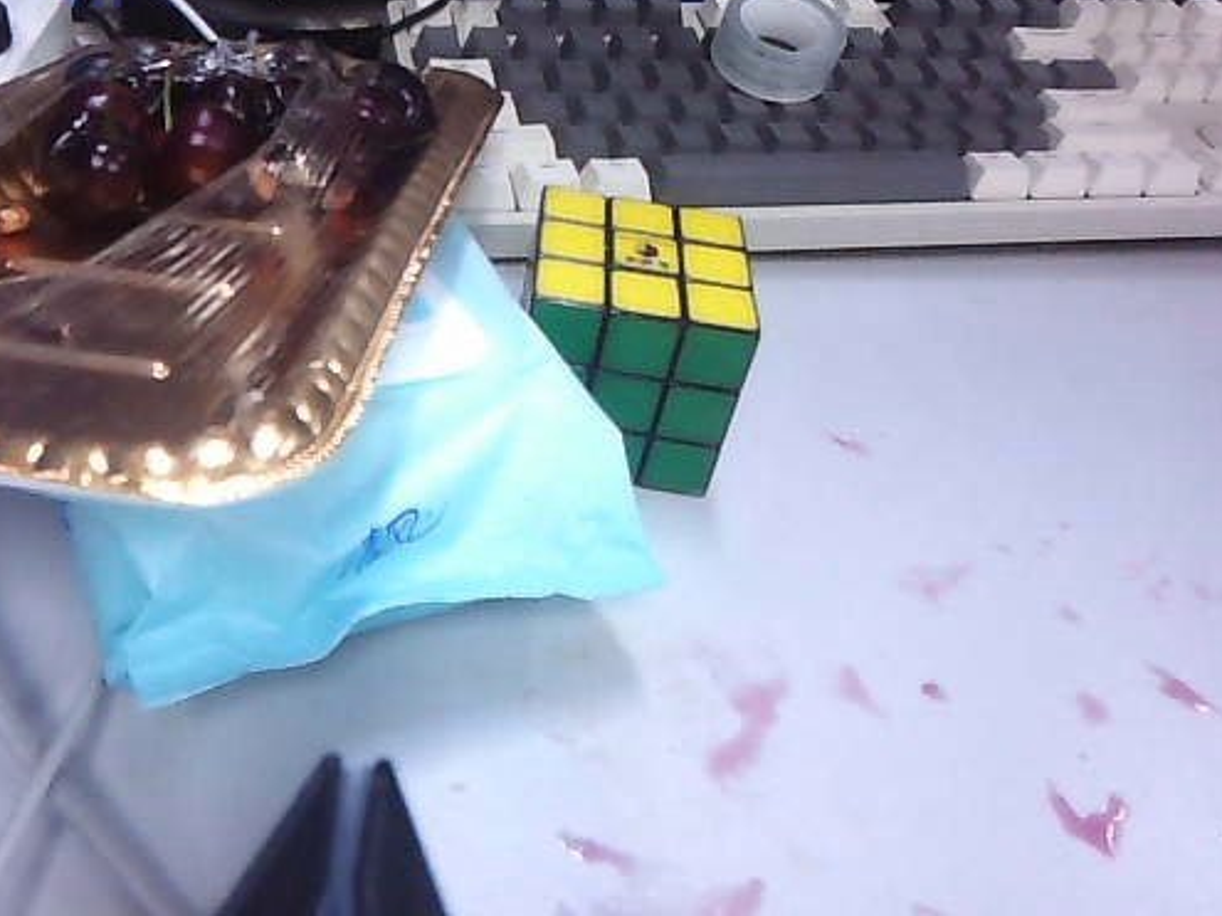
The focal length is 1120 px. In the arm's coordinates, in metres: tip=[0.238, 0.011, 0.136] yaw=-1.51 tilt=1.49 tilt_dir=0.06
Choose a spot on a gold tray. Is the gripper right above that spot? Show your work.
Gold tray: pixel (25, 312)
Spot straight below the gripper: below the picture
Error right in the picture ≈ -0.064 m
Error up in the picture ≈ 0.101 m
Picture right, in the arm's axes = (cos(yaw), sin(yaw)) = (cos(-1.51), sin(-1.51)) = (0.061, -0.998)
Picture up, in the arm's axes = (-sin(yaw), cos(yaw)) = (0.998, 0.061)
Move = error right × picture right + error up × picture up = -0.064 × (0.061, -0.998) + 0.101 × (0.998, 0.061) = (0.097, 0.070) m
Goal = tip + move = (0.238, 0.011) + (0.097, 0.070) = (0.335, 0.081) m
Length of the move = √(0.097² + 0.070²) = 0.120 m
Lined up (within 0.02 m)? 0.120 ≥ 0.02, so no
